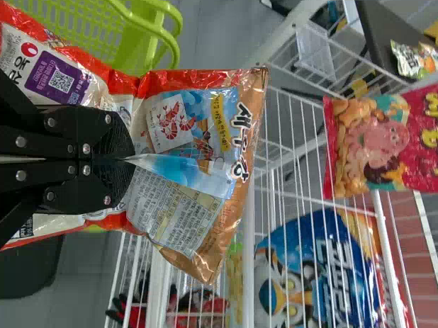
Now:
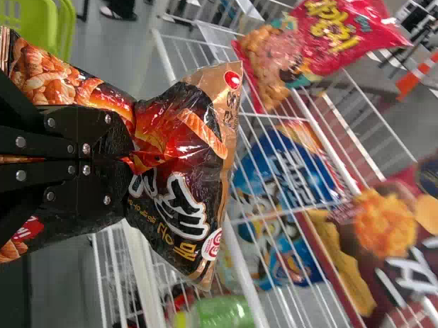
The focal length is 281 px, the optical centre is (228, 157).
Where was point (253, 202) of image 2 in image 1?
[284, 275]
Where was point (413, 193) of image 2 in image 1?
out of view
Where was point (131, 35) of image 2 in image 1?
[225, 12]
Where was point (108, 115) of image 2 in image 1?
on the gripper
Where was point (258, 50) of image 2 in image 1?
[350, 127]
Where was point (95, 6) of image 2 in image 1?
out of view
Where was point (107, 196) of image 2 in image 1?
on the gripper
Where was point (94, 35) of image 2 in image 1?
[190, 2]
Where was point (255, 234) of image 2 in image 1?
[274, 307]
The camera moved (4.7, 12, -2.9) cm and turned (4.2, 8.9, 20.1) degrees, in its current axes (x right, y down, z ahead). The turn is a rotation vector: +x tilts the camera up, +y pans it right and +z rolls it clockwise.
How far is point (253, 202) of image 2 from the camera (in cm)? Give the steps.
Same point in image 1: (284, 275)
Lens distortion: small
With the camera's turn undone = (284, 275) rotated by (-4.2, -8.9, -20.1) degrees = (282, 276)
Parallax in y = 276 − 202 = 74 px
Pixels from centre = 276 − 157 = 119 px
Depth = (focal length × move down − pixels from centre × move ahead) ÷ parallax = (281 × 12 − 119 × (-2.9)) ÷ 74 = (3372 − (-345.1)) ÷ 74 = 3717.1 ÷ 74 = 50.2 cm
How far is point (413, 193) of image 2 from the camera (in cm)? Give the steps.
Same point in image 1: out of view, so can't triangulate
Depth by eye ≈ 30.7 cm
